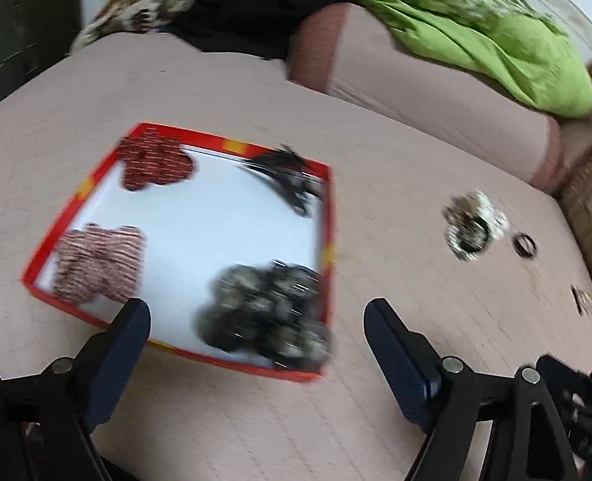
range delta the point at (205, 206) minus the point at (199, 275) - 5.3 cm.
lens-to-point at (168, 359) distance - 21.8 cm.
point-to-point distance the point at (205, 206)–the point at (156, 391) - 19.9 cm.
depth reading for the point at (32, 373) - 16.7 cm.
sensor-to-point at (277, 107) distance - 51.6 cm.
